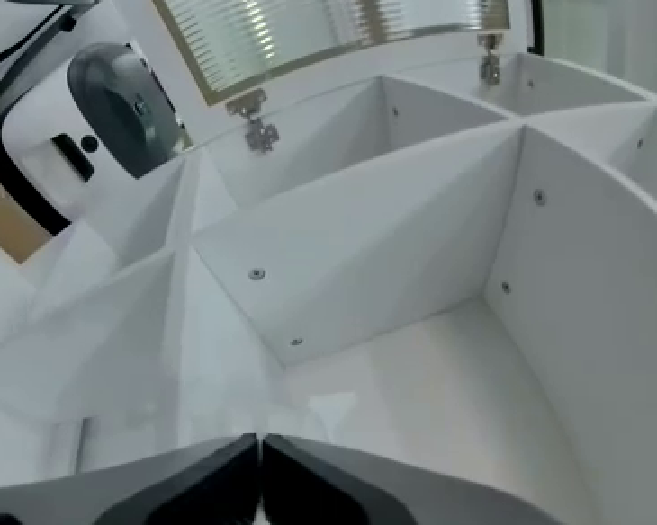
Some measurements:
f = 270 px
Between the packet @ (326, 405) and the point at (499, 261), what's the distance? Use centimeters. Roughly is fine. 29 centimeters.
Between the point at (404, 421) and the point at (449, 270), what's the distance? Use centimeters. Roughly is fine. 19 centimeters.
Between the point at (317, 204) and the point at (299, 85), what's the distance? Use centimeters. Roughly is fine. 30 centimeters.
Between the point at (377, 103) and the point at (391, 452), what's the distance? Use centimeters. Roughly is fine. 52 centimeters.
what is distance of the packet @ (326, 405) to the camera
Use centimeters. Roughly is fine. 33 centimeters.
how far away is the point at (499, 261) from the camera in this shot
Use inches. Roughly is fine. 13 inches.
